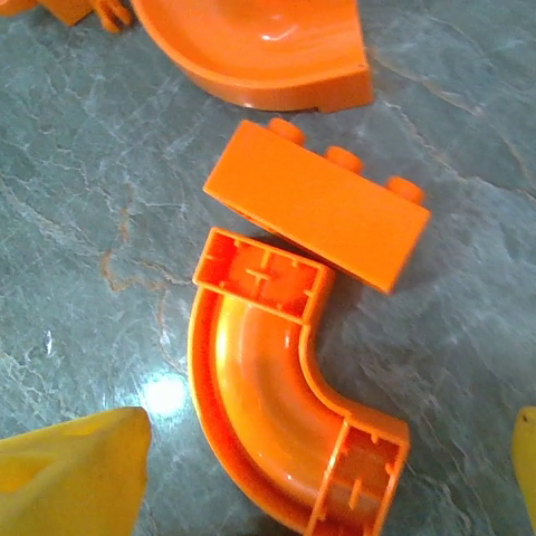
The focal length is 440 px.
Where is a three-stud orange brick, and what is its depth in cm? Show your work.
Position in the image: (315, 218)
Edges: (227, 146), (413, 246)
Size in the image = sqrt((413 - 227)**2 + (246 - 146)**2) = 211 px
Real size ~ 4.8 cm
Distance = focal length * real size / size in the image = 440 * 4.8 / 211 = 10.0 cm
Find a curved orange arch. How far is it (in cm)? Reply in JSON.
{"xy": [259, 413], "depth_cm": 10.9}
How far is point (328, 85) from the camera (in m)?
0.116
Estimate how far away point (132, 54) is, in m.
0.142
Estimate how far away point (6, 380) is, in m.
0.135
